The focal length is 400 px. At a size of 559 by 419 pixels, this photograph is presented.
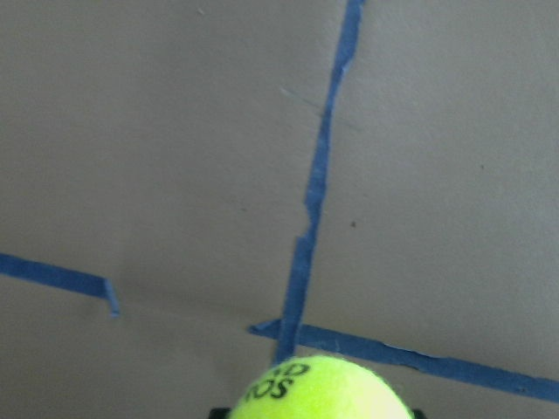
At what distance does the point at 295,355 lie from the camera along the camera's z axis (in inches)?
7.64

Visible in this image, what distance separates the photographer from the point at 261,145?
211mm

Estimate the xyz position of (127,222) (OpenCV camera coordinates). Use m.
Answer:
(-0.077, 0.007, 0.204)

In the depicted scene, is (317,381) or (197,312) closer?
(317,381)

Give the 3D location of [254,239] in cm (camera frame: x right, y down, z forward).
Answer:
(-1.3, 1.6, 20.3)

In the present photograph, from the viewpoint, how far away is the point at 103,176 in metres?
0.208

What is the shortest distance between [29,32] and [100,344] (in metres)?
0.171

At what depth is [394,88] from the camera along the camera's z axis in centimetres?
21.6

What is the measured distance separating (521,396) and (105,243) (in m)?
0.216

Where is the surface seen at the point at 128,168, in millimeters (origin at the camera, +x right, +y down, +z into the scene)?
(-78, -21, 208)

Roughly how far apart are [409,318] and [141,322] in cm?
13.1

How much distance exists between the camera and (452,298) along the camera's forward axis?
0.199 metres

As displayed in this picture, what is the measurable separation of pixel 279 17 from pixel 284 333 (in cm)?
16.8

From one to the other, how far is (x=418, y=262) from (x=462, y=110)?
0.278 ft

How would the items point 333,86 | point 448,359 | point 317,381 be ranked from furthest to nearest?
point 333,86
point 448,359
point 317,381

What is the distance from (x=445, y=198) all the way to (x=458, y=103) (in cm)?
5.3

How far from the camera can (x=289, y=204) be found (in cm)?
20.6

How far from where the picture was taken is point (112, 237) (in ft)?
0.664

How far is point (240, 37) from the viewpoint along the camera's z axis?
8.67 inches

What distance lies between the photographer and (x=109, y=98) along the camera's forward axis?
21.4cm

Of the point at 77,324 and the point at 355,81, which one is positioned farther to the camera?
the point at 355,81

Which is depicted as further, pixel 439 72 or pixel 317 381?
pixel 439 72

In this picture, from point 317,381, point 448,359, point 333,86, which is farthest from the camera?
point 333,86
